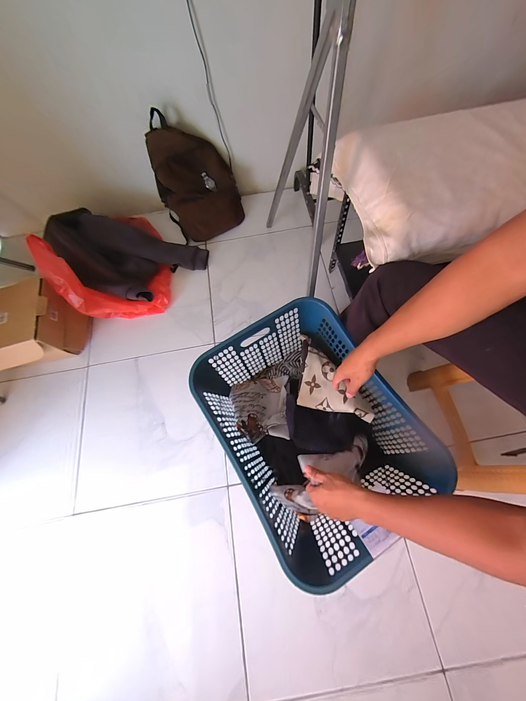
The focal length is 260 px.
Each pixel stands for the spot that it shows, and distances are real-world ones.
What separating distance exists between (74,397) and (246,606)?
88.2 cm

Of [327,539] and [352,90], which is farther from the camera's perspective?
[352,90]

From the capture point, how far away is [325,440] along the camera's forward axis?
2.284ft

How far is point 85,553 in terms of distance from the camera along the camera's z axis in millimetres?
887

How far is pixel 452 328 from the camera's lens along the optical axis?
379 millimetres

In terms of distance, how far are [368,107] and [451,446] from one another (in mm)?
1325

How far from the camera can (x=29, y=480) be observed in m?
0.936

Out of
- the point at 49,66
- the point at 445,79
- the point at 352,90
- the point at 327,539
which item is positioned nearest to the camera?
the point at 327,539

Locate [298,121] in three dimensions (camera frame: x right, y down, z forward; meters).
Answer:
(0.091, -0.577, 0.625)

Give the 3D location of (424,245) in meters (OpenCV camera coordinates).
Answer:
(0.329, -0.215, 0.504)

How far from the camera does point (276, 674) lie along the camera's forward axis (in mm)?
699

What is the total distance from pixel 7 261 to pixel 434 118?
1.592 meters

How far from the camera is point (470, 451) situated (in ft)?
2.750

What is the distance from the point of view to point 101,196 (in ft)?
4.409

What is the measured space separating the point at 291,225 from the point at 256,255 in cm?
23.6

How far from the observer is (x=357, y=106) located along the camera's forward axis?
0.957 m

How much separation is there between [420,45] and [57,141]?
55.82 inches

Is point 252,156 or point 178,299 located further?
point 252,156

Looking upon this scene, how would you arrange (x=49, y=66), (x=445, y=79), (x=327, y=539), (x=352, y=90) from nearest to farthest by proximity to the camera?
(x=327, y=539), (x=49, y=66), (x=352, y=90), (x=445, y=79)

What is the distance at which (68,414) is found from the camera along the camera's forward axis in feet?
3.271

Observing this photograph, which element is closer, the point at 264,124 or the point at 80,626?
the point at 80,626

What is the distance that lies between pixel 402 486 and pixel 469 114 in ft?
3.028

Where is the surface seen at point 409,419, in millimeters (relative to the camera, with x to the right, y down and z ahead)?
(356, 165, 619)
